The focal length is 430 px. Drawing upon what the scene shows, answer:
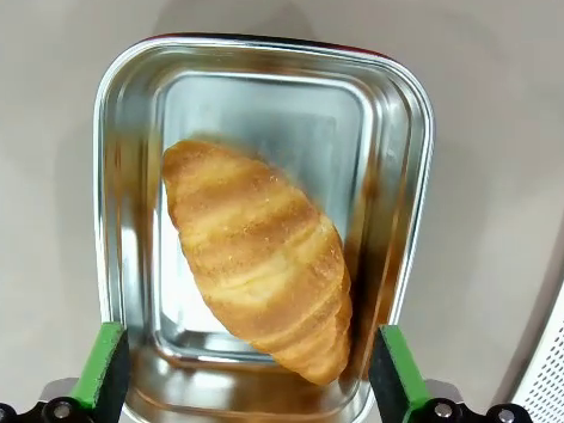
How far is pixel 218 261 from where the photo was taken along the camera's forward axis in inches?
6.98

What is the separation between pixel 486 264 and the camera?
0.24m

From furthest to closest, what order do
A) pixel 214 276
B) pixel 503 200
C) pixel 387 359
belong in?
1. pixel 503 200
2. pixel 214 276
3. pixel 387 359

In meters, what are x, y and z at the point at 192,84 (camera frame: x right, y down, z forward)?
(-0.041, -0.059, 0.193)

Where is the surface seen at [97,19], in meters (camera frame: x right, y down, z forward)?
(-0.089, -0.094, 0.183)

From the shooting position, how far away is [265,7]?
0.612 feet

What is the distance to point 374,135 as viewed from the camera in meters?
0.20

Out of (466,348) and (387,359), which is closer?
(387,359)

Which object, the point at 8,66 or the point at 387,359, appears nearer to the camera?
the point at 387,359

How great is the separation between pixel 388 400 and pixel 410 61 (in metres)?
0.16

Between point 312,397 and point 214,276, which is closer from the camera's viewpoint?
point 214,276

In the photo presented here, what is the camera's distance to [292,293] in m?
0.18

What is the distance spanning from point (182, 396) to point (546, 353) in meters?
0.25

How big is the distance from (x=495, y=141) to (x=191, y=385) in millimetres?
212

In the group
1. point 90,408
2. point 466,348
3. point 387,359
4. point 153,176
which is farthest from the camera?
point 466,348

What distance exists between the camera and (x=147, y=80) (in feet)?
0.57

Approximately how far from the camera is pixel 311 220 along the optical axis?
185 millimetres

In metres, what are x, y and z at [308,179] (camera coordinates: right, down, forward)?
(0.013, -0.015, 0.212)

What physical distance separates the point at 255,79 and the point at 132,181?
7.3 cm

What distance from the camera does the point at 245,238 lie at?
17.6 cm

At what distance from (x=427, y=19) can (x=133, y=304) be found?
20.1 cm

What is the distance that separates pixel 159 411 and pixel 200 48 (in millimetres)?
175

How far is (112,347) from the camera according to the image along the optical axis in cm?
11.1
